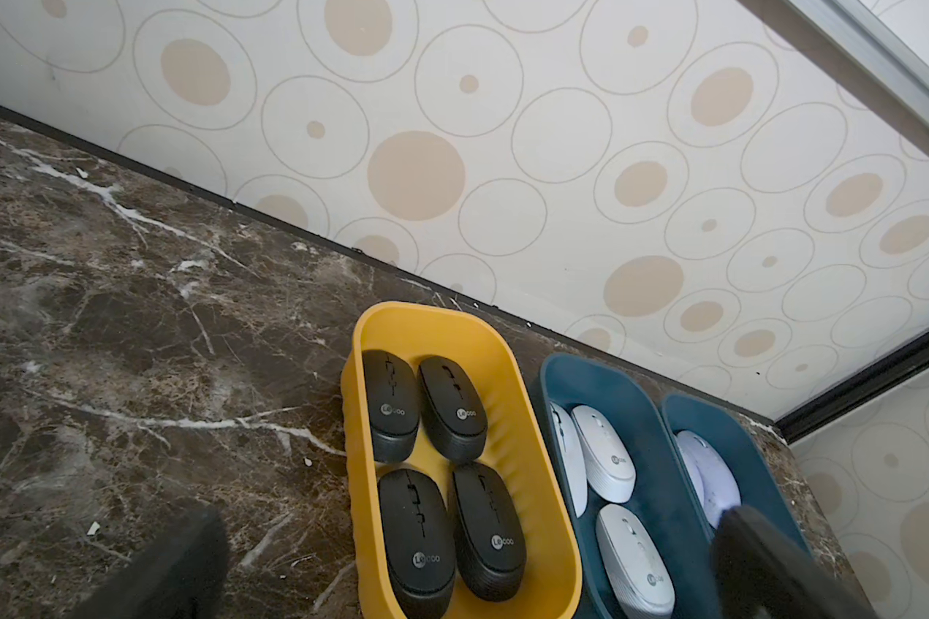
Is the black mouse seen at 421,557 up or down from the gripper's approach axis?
Down
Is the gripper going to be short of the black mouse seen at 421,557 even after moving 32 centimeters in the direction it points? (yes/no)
No
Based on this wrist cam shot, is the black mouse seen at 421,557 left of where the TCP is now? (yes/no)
Yes
